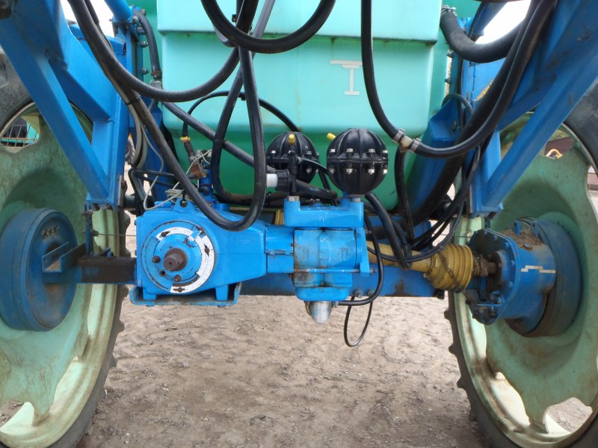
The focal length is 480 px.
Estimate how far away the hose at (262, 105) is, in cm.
168.0
